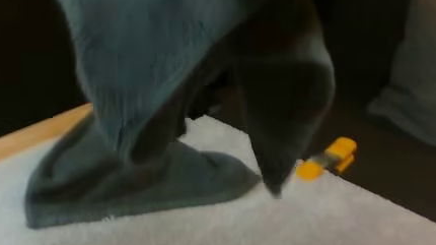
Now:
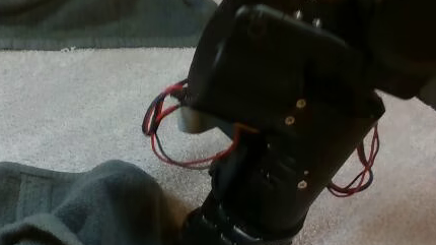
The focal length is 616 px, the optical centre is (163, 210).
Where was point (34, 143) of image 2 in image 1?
out of view
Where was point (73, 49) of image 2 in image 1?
[113, 217]
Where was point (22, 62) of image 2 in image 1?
[68, 236]
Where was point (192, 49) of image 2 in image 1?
[223, 204]
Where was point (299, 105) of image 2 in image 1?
moved
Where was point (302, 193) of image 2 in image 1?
moved
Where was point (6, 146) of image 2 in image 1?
out of view
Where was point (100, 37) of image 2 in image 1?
[137, 203]
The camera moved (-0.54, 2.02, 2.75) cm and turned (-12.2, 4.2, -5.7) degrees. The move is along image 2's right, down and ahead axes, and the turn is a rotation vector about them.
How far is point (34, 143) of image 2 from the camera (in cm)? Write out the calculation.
Match in image 1: out of view, so can't triangulate
Depth by eye ≈ 50.3 cm
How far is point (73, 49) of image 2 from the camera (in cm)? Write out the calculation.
Match in image 1: (113, 217)
Lens distortion: small
Corrected for the turn = (113, 217) rotated by (12.2, -4.2, 5.7) degrees = (72, 76)
Shift in y = 76 - 49 = 27 px
Pixels from centre = 76 - 210 = -134 px
Depth = (focal length * move down - pixels from centre * move ahead) / shift = (616 * 2.02 - (-134) * 2.75) / 27 = (1244.32 - (-368.5)) / 27 = 1612.82 / 27 = 59.7 cm
